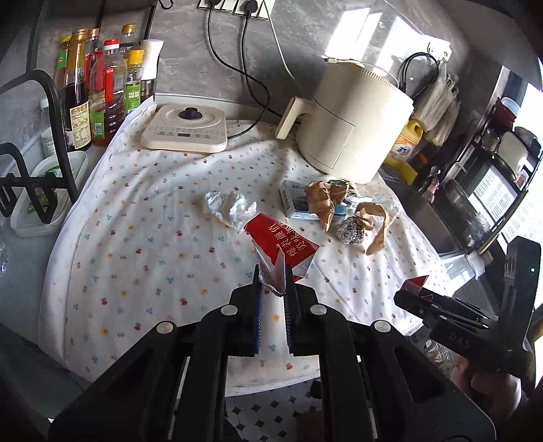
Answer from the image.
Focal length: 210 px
pixel x=144, y=70 depth (from camera): 12.4 inches
pixel x=239, y=233 depth: 10.7 inches
pixel x=264, y=301/pixel x=384, y=271 closer to camera: pixel x=264, y=301
